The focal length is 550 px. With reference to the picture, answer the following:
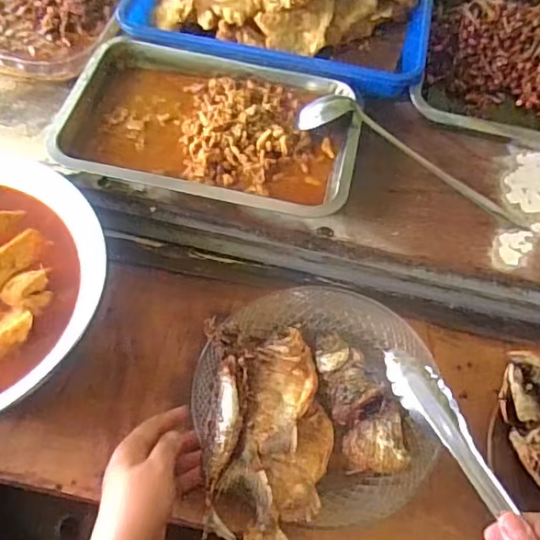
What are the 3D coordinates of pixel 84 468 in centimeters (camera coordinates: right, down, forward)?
(-16.1, 17.3, 46.5)

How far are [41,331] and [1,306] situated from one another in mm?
42

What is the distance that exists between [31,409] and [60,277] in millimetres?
125

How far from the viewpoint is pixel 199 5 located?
25.94 inches

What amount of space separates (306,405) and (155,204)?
10.21 inches

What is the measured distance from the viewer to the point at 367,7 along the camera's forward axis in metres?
0.696

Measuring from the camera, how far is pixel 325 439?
455 mm

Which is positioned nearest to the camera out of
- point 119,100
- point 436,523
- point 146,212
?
point 436,523

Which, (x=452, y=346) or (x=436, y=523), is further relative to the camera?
(x=452, y=346)

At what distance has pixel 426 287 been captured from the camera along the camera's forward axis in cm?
55.6

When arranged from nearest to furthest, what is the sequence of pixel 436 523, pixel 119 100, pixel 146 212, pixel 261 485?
pixel 261 485 → pixel 436 523 → pixel 146 212 → pixel 119 100

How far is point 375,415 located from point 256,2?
49.0 cm

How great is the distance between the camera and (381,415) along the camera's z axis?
463mm

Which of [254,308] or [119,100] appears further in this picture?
[119,100]

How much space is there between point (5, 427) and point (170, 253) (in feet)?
0.765

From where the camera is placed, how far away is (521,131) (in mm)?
644

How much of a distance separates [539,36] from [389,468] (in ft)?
1.832

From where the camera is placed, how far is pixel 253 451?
44.4cm

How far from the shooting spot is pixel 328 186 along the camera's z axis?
1.853 ft

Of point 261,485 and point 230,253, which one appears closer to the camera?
point 261,485

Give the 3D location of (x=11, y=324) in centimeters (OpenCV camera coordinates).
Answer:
(-21.4, 4.5, 44.8)

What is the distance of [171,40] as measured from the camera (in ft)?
2.117

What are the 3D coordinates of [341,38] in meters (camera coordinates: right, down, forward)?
(0.089, -0.289, 0.705)
